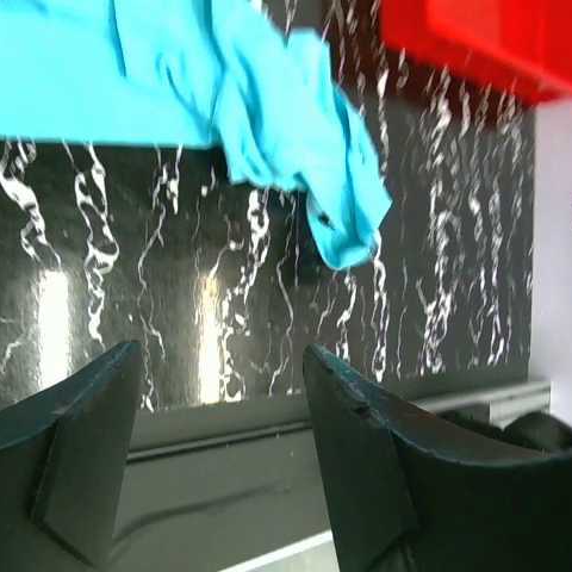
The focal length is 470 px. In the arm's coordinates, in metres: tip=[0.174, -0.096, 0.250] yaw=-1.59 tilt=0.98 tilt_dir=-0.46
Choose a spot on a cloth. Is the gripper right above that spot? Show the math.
Cloth: at (196, 74)
Where the gripper would land: (50, 308)
Gap right in the picture ~ 0.108 m
Gap up in the picture ~ 0.196 m
Picture right, in the arm's axes = (cos(yaw), sin(yaw)) = (cos(-1.59), sin(-1.59)) = (-0.019, -1.000)
Picture up, in the arm's axes = (-sin(yaw), cos(yaw)) = (1.000, -0.019)
Move = gap right * picture right + gap up * picture up = 0.108 * (-0.019, -1.000) + 0.196 * (1.000, -0.019) = (0.194, -0.112) m
Goal = tip + move = (0.174, -0.096) + (0.194, -0.112) = (0.368, -0.208) m
Distance to move = sqrt(0.194**2 + (-0.112)**2) = 0.224 m
Lined up (within 0.02 m)? 0.224 >= 0.02, so no
